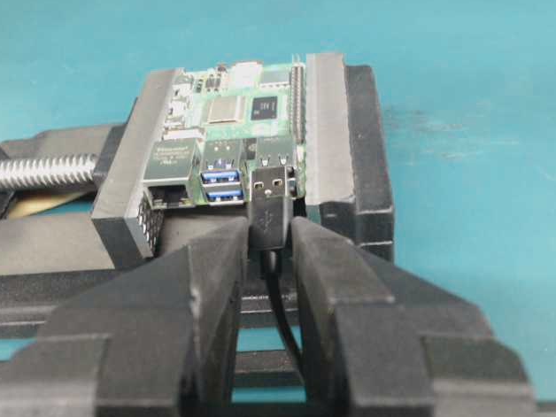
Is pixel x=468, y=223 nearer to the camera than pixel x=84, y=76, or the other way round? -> pixel x=468, y=223
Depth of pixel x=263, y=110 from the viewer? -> 23.4 centimeters
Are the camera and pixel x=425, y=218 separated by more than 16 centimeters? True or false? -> true
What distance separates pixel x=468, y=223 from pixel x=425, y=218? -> 1.8 centimeters
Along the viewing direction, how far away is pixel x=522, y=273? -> 22.5 centimeters
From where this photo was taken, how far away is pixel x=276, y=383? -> 20.2 centimeters
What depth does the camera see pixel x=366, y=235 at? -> 19.8 centimeters
